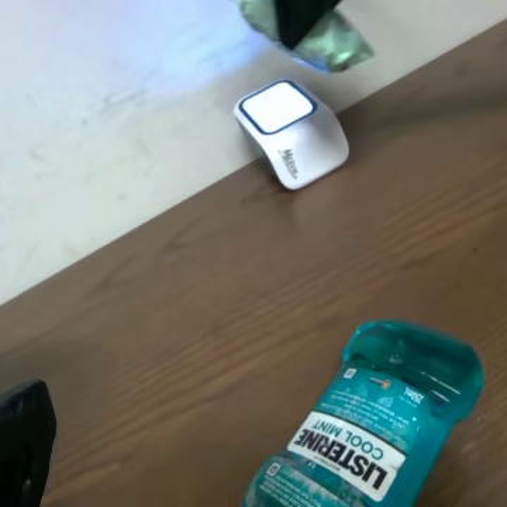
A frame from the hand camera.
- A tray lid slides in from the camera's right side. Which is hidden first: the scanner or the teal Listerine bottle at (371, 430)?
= the teal Listerine bottle
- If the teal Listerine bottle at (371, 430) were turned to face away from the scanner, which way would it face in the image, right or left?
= right
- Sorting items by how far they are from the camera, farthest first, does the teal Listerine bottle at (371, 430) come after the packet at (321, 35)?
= yes
